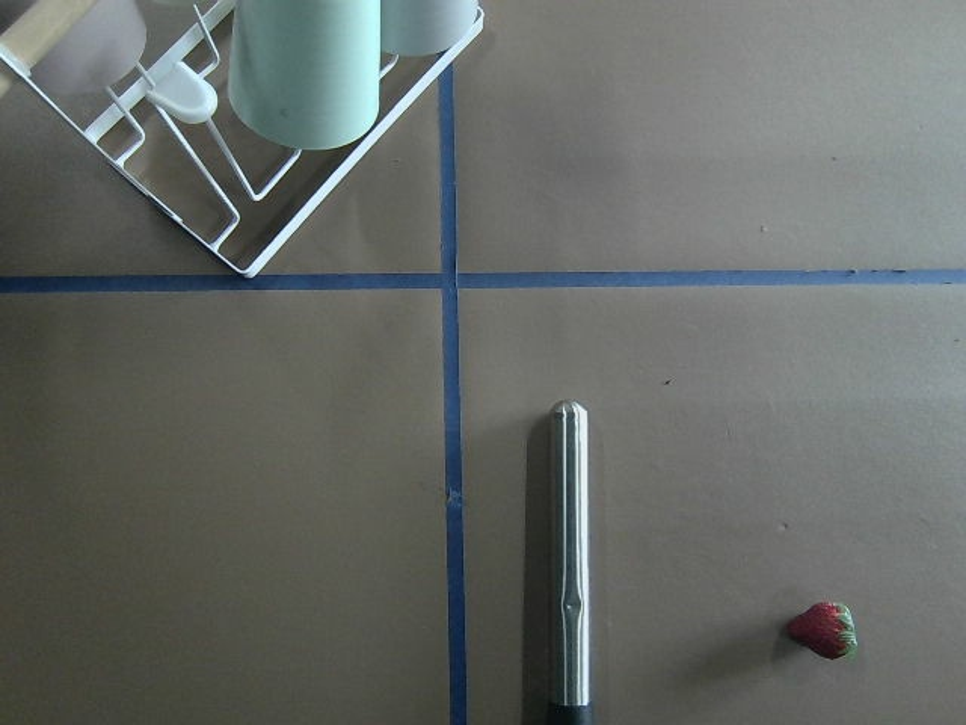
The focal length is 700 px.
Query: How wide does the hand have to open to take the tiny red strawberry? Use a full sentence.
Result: A gripper closing on the tiny red strawberry needs an opening of about 3.4 centimetres.
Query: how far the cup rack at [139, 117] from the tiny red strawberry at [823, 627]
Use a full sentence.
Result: The real-world distance between the cup rack at [139, 117] and the tiny red strawberry at [823, 627] is approximately 51.1 centimetres.
